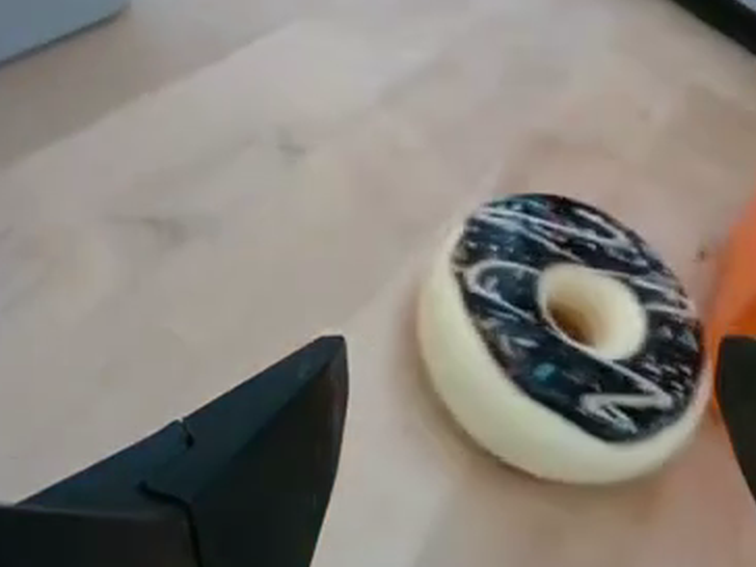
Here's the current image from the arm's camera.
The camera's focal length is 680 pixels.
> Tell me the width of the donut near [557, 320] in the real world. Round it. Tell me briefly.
0.08 m
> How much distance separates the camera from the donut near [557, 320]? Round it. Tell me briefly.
Depth: 0.18 m.
